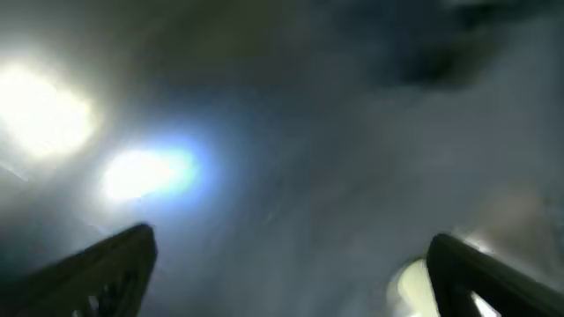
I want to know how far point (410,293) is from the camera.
roughly 14.8 inches

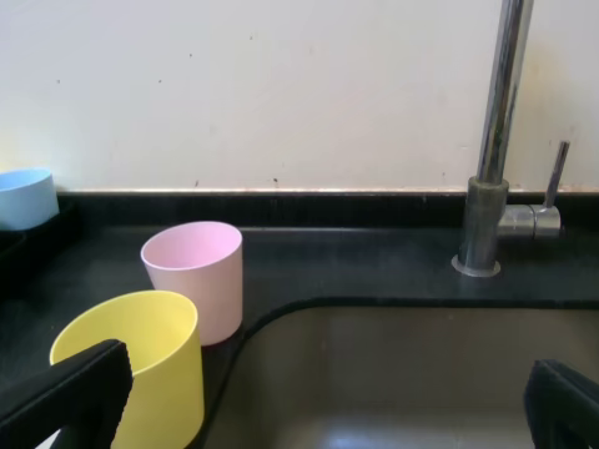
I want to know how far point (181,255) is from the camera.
roughly 13.8 inches

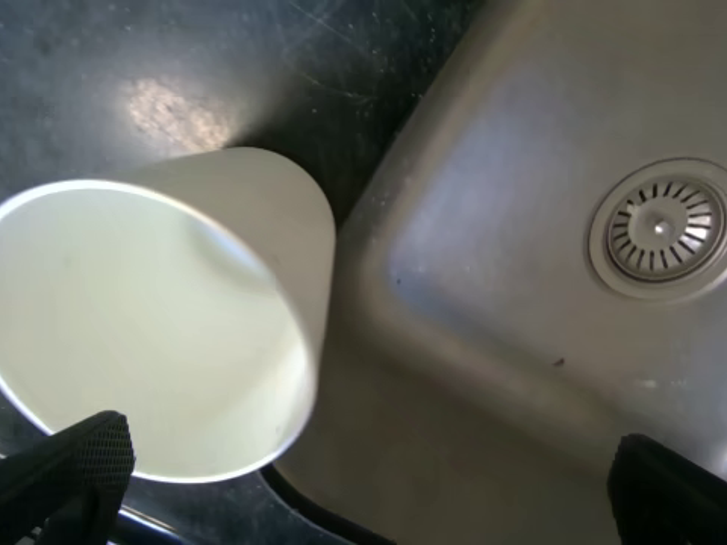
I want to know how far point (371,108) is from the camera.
roughly 6.5 inches

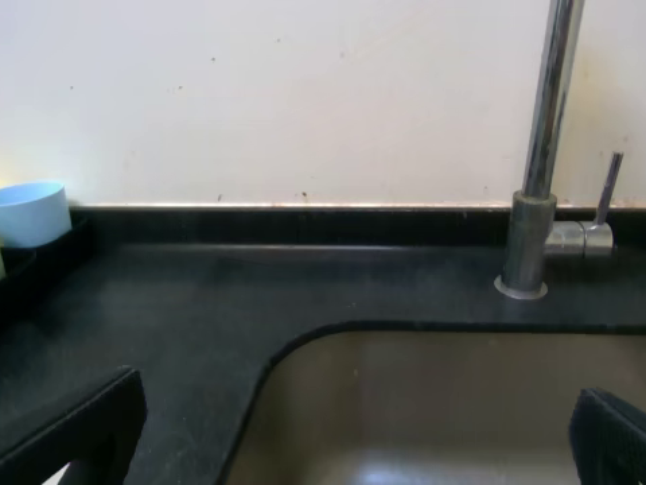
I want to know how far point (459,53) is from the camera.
roughly 17.2 inches

